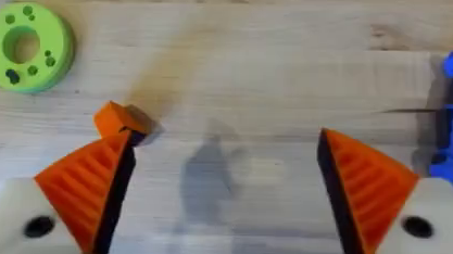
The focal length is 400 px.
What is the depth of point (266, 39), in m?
0.40
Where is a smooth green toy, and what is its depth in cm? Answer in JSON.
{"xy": [24, 17], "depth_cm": 38.8}
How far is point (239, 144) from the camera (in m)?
0.39
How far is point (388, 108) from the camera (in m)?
0.38
